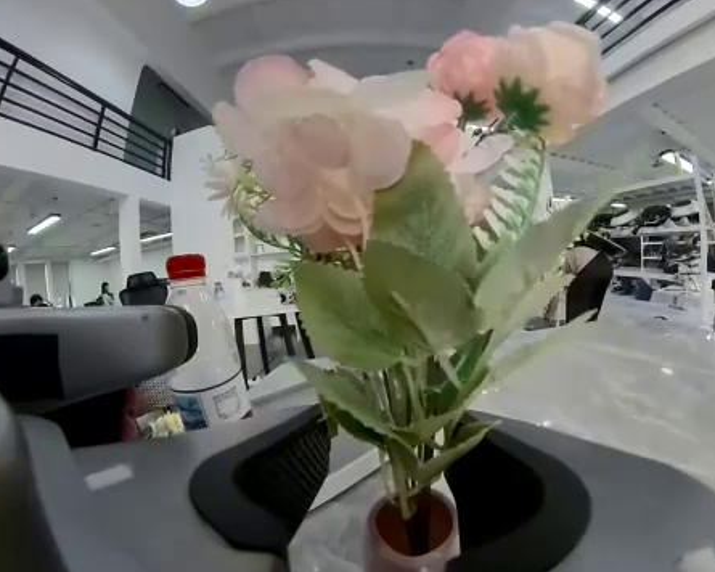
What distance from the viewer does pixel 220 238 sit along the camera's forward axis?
3.536 metres

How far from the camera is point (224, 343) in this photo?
193 millimetres

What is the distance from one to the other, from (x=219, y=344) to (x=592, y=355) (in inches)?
25.39

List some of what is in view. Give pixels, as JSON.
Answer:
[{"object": "flowers", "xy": [392, 134]}]

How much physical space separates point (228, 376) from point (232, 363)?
0.012 metres

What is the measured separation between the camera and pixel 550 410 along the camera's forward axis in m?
0.252

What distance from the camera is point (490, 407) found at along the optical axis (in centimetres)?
29.5

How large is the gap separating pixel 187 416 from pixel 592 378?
22.30 inches

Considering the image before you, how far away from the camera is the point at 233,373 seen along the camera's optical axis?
20.0cm

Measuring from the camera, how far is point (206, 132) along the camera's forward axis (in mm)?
3513

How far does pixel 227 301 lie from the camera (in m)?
1.523

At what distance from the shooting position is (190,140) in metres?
3.530

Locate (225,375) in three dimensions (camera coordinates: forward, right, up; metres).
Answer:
(0.192, -0.115, -0.075)

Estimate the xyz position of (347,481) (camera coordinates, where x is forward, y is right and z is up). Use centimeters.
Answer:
(20.2, -1.5, -19.3)

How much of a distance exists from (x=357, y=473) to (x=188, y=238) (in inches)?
172.31
